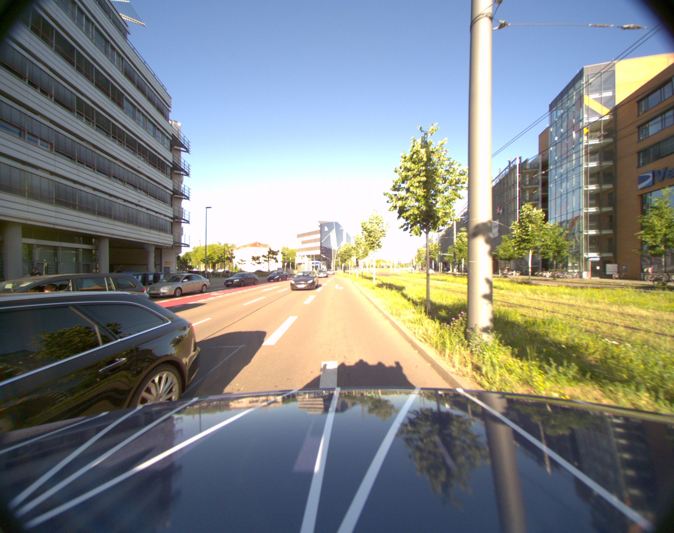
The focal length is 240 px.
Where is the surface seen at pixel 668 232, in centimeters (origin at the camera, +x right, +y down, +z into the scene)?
(2658, -299, 1904)

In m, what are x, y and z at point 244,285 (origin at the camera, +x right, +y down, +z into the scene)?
(-9.49, 1.61, 24.05)

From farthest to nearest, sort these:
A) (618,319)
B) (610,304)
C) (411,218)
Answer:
(610,304), (618,319), (411,218)

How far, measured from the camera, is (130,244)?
25151 millimetres

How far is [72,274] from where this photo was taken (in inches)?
688

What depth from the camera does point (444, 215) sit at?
276 inches

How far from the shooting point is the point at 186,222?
32.3m

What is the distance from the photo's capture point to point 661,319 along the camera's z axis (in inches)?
313

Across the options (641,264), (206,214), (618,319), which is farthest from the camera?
(641,264)

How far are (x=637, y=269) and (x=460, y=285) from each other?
27039 mm

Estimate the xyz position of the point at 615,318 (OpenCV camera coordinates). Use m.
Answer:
(9.46, 1.67, 8.09)

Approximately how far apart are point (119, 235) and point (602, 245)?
5633cm

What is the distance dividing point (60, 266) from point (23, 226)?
3736mm

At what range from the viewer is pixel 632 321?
25.2 feet

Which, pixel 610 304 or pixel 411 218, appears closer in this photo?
pixel 411 218

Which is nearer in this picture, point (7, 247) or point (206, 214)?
point (7, 247)

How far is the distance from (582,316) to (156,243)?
1306 inches

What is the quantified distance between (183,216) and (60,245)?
16.6m

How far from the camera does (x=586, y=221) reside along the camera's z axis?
3520cm

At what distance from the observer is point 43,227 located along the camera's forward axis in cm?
1445

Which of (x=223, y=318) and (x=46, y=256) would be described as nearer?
(x=223, y=318)

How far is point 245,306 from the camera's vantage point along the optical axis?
11.2m

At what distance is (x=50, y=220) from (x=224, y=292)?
1096 cm
